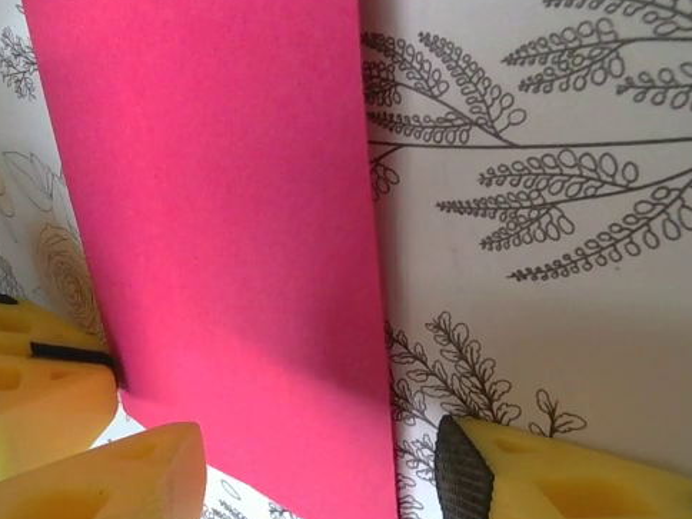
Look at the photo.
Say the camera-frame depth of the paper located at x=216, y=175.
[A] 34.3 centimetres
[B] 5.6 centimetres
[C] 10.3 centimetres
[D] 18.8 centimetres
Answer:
[C]
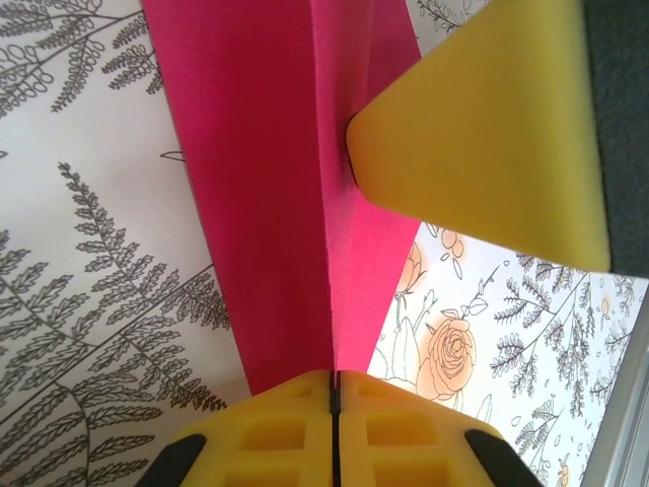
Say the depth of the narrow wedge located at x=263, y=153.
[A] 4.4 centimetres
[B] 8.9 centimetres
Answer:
[B]
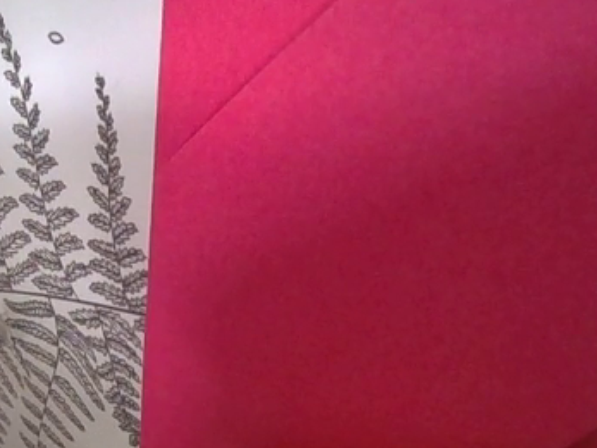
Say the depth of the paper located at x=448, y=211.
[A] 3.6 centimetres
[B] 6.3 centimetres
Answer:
[B]
